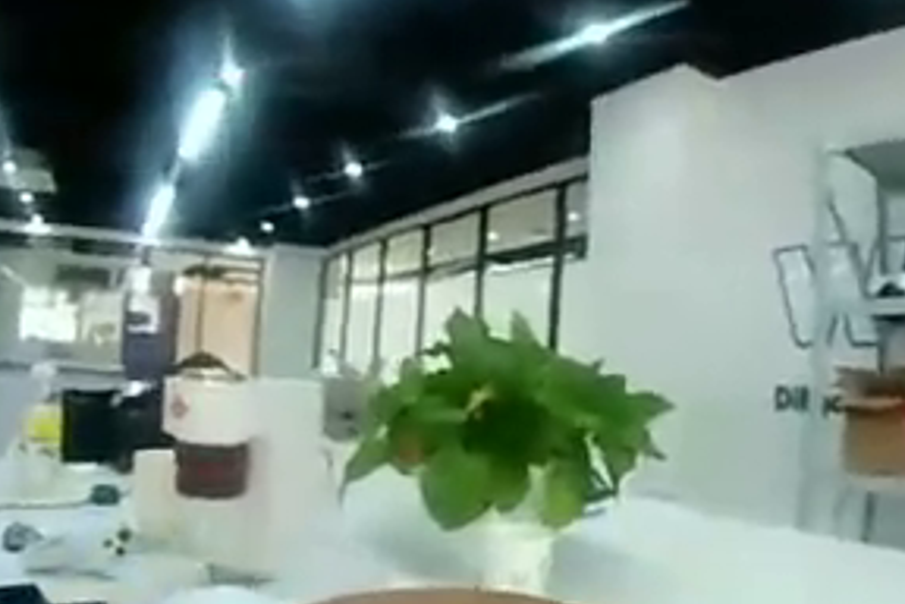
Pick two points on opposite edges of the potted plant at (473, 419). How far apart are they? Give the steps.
Real size ≈ 27.3 cm
Endpoints: (400, 368), (595, 505)
Size in pixels = √((595 - 400)² + (505 - 368)²) = 238 px
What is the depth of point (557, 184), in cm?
477.7
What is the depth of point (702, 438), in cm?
296.7
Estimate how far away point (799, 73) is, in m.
2.700
